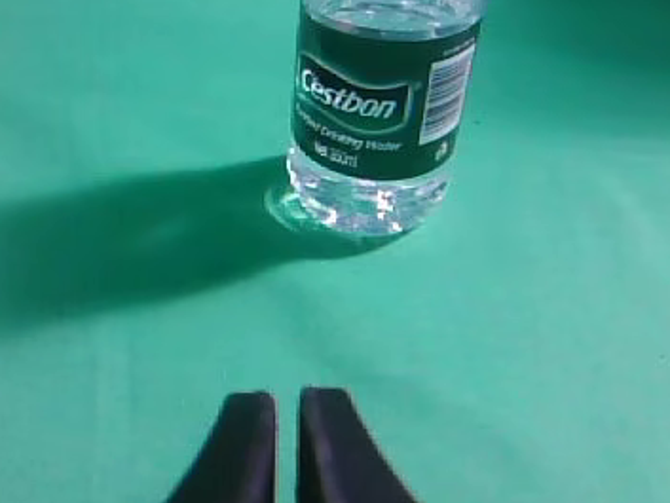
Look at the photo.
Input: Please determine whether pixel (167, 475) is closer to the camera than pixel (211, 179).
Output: yes
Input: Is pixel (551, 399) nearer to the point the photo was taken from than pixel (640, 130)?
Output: yes
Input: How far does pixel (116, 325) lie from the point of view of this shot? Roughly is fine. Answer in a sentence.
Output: That's 30 cm.
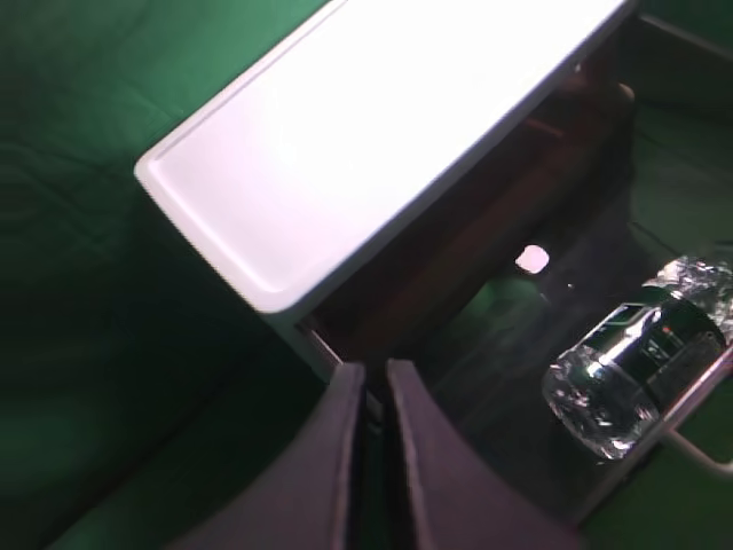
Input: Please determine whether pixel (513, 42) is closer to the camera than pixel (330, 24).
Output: yes
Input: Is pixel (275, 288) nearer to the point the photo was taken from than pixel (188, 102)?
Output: yes
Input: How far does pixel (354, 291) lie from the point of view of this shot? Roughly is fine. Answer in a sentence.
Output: That's 39 cm.
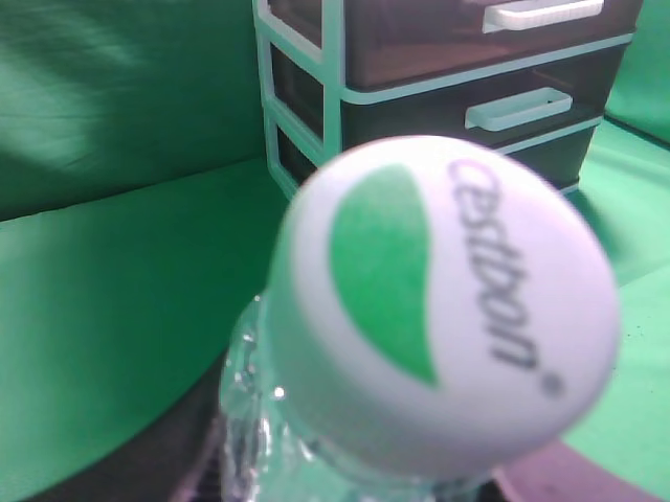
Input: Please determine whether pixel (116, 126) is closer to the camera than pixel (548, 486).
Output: no
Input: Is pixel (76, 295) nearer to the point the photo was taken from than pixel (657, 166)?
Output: yes
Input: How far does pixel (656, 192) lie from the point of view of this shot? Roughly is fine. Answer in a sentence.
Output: That's 62 cm.
